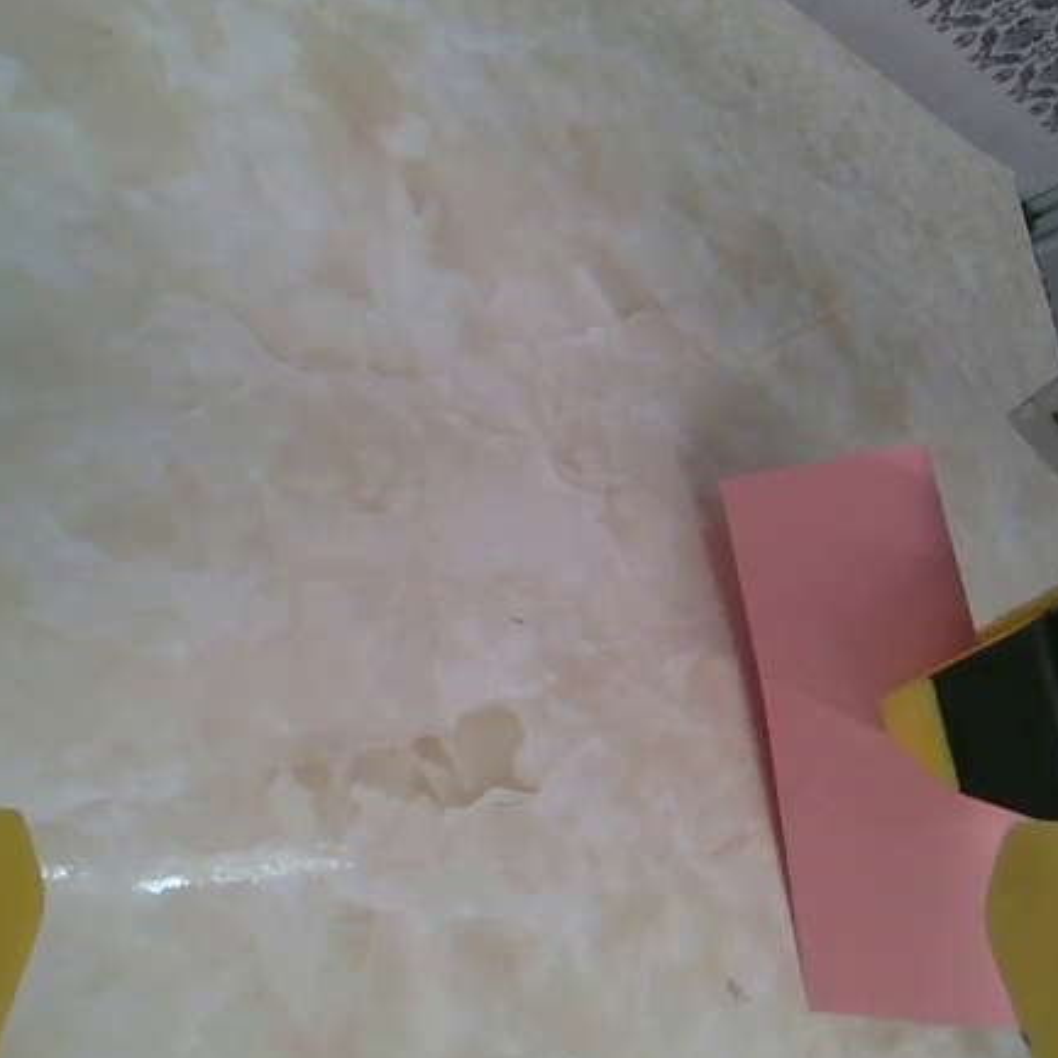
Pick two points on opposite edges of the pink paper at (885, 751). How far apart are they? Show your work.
True span ≈ 19.4 cm
Endpoints: (837, 463), (931, 1022)
Apparent span = sqrt((931 - 837)^2 + (1022 - 463)^2) = 567 px
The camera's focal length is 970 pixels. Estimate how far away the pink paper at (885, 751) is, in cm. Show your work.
Distance from the camera = focal length * true span / apparent span = 970 * 19.4 / 567 = 33.2 cm
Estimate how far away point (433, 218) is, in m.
0.323
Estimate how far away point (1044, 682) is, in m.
0.264
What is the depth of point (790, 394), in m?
0.443
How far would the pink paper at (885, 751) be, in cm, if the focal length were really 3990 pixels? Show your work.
Distance from the camera = focal length * true span / apparent span = 3990 * 19.4 / 567 = 136.5 cm
